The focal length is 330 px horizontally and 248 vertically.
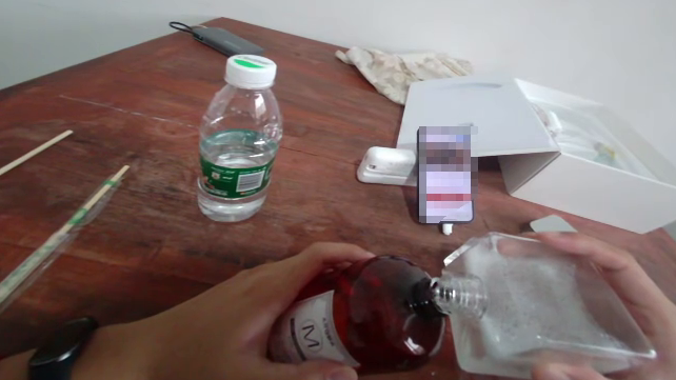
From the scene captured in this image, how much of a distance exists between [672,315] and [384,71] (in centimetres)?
62.5

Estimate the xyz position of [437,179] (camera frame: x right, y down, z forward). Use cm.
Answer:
(11.9, -1.6, 39.7)

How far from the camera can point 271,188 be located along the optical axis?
1.334 feet

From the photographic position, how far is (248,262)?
343mm

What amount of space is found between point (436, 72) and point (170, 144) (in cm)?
57.2

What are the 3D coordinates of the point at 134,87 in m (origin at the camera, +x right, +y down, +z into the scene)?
(-0.300, -0.198, 0.474)

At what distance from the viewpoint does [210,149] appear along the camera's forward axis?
0.270 metres

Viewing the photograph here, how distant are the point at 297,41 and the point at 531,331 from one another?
0.843m

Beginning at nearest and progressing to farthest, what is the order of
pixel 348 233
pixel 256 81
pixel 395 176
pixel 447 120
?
pixel 256 81
pixel 348 233
pixel 395 176
pixel 447 120

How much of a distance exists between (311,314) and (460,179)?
26.1cm

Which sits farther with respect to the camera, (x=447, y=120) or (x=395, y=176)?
(x=447, y=120)

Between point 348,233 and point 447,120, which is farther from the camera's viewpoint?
point 447,120

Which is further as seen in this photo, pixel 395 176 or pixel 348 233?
pixel 395 176

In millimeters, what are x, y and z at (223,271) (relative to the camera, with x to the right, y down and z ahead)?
(-96, 86, 330)

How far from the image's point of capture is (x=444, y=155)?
1.288 ft

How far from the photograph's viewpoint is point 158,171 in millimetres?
388

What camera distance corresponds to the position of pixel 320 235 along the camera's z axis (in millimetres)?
380

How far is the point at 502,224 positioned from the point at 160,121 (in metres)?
0.483

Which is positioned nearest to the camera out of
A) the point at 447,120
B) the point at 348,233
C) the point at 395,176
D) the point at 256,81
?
the point at 256,81

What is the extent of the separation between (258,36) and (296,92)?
32.7 centimetres

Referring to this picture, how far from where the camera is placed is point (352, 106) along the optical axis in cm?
57.6

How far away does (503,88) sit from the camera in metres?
0.534

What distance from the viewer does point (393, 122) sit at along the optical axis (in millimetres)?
563
